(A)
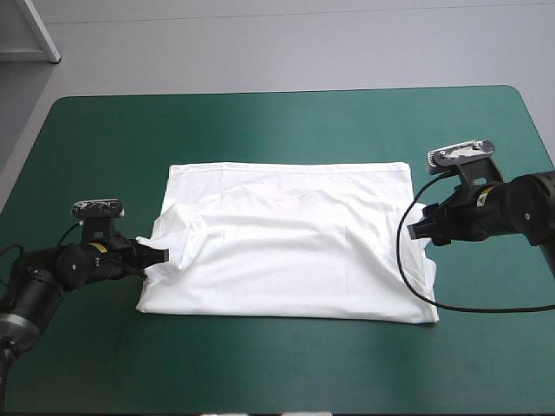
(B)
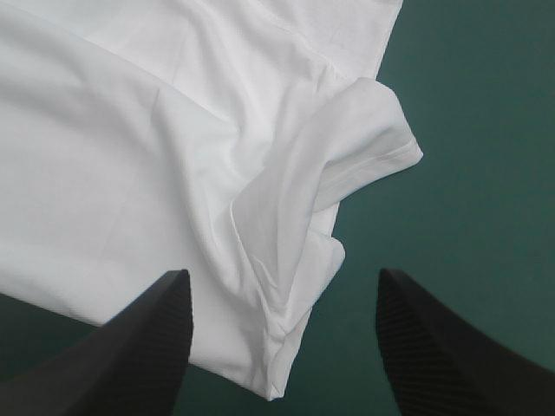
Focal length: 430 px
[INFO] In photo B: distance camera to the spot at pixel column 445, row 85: 33.2 cm
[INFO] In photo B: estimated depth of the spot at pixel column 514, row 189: 32.2 cm
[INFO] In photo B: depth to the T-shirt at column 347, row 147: 29.2 cm
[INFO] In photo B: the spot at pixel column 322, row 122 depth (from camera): 30.0 cm
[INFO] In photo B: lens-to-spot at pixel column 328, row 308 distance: 31.2 cm
